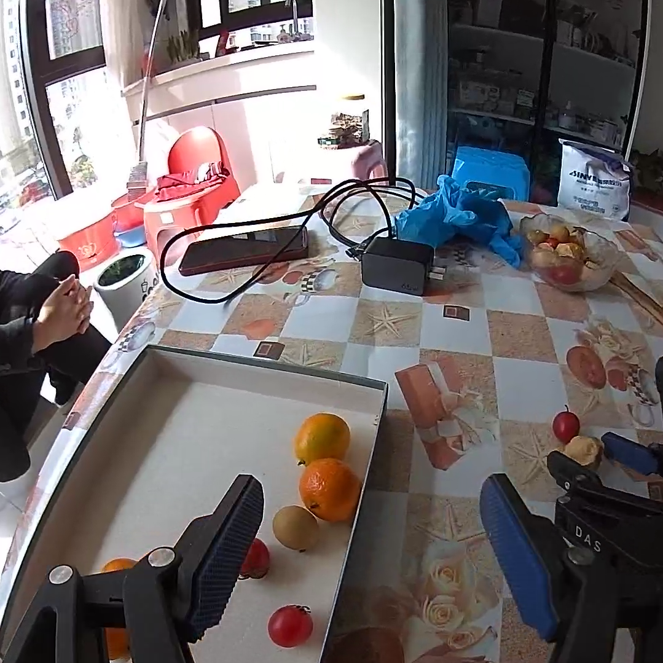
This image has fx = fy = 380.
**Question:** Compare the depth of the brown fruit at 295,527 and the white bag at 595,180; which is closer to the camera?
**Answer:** brown fruit

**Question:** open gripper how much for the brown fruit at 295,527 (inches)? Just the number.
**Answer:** 1.0

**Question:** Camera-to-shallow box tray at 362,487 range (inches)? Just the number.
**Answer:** 8.1

